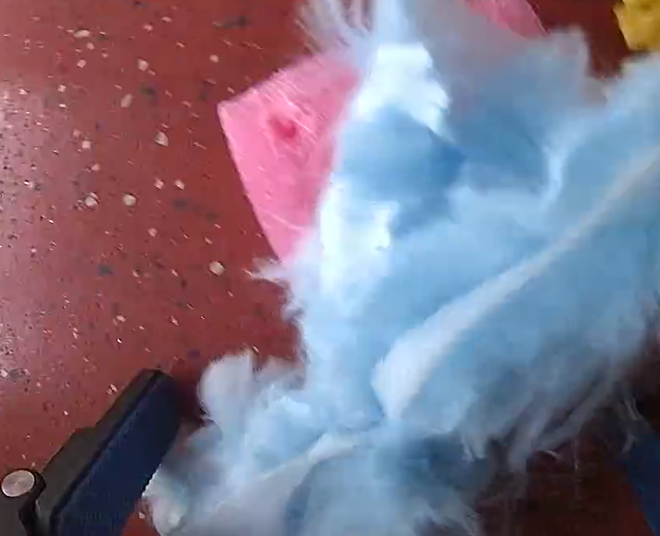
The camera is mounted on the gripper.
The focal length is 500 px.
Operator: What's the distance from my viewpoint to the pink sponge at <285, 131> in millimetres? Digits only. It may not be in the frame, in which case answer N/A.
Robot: 98
